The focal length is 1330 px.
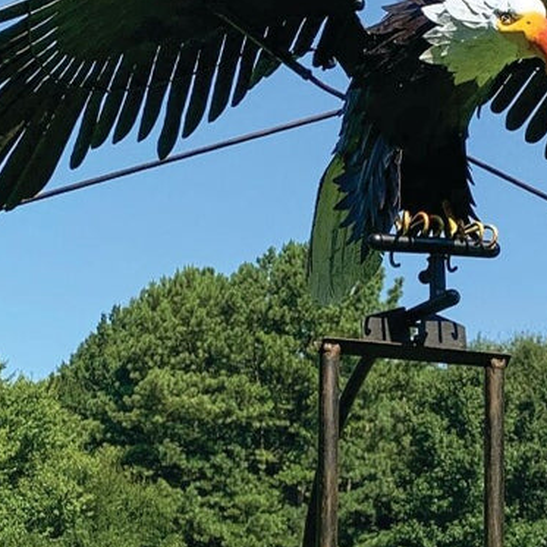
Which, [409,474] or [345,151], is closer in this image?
[345,151]

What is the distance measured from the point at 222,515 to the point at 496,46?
83.1 ft

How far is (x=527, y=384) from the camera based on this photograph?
86.5 ft

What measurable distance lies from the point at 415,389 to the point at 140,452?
6.22 m

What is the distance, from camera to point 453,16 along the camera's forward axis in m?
3.53

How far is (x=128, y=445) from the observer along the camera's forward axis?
3008 centimetres

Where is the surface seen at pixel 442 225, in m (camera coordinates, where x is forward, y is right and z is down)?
(3.80, 0.48, -0.14)

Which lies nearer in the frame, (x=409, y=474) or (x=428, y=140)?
(x=428, y=140)

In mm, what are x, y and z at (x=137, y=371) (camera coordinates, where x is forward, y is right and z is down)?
(30543, -3061, 2212)

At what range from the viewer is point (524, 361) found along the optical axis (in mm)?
27185

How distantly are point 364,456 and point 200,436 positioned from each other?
13.0 feet

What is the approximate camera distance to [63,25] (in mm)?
3824

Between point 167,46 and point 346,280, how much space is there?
900 mm

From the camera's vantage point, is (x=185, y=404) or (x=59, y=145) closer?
(x=59, y=145)

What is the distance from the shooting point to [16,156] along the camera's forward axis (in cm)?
400

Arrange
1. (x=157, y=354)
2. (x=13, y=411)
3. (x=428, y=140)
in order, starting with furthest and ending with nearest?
(x=157, y=354), (x=13, y=411), (x=428, y=140)

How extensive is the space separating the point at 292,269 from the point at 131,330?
4.22 m

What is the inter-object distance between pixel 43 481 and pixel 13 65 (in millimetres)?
21699

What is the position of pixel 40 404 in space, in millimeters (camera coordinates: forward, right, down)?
(25525, -4350, 2440)

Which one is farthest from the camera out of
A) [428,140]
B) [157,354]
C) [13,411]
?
[157,354]

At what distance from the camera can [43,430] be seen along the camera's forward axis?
25391mm

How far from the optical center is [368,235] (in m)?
3.78

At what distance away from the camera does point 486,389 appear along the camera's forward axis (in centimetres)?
377
